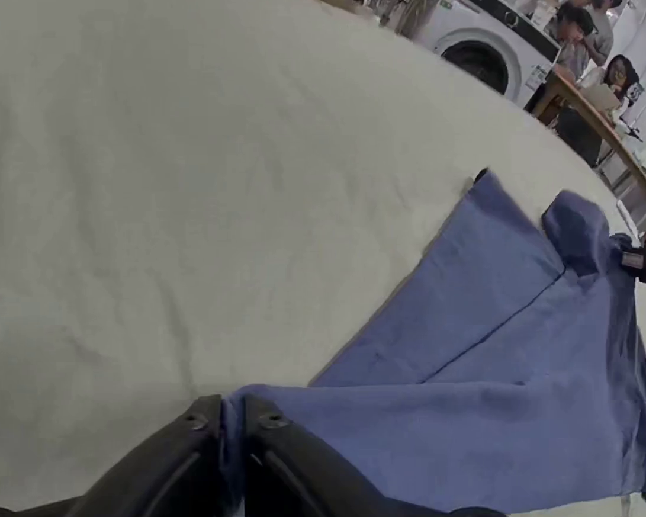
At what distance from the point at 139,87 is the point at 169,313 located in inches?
8.32

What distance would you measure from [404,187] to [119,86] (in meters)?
0.27

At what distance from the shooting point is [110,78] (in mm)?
229

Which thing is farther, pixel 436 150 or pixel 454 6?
pixel 454 6

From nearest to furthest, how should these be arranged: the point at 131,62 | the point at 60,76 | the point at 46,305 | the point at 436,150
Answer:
1. the point at 46,305
2. the point at 60,76
3. the point at 131,62
4. the point at 436,150

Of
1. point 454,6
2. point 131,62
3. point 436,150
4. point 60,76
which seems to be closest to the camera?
point 60,76

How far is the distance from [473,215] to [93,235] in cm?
32.7

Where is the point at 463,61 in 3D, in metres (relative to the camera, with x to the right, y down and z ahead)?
(0.658, -0.812, 1.243)

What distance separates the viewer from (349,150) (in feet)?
0.99

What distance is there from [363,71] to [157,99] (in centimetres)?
32.5

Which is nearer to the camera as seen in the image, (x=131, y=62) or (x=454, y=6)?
(x=131, y=62)

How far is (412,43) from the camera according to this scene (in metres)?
0.81

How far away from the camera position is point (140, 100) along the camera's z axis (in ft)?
0.75

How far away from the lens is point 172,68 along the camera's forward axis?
0.887ft

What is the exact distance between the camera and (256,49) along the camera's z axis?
36.0 cm

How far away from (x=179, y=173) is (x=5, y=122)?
153 mm

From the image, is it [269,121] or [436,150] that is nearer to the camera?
[269,121]

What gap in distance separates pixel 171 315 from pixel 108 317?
0.03 m

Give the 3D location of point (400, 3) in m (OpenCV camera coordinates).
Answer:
(0.441, -1.143, 1.268)

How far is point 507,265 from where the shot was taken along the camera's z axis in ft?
0.96

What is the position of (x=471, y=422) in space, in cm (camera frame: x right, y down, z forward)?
(9.7, 9.8, 18.5)

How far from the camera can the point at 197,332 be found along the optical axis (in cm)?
15.8

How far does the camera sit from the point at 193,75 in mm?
276
